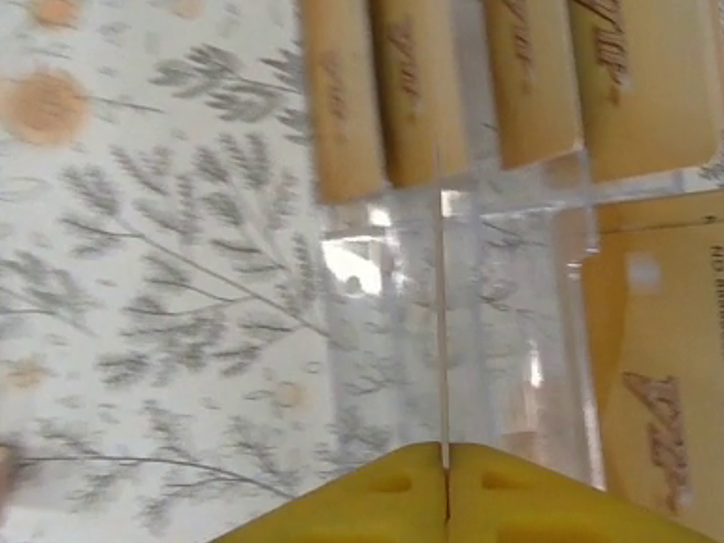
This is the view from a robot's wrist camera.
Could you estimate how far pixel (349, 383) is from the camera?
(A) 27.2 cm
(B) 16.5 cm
A
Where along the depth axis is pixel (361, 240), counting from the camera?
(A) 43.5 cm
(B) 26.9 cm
B
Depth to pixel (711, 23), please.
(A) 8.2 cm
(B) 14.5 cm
B
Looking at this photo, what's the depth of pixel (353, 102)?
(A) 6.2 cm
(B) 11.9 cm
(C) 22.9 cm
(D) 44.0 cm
C
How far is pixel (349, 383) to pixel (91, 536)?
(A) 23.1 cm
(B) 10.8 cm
B
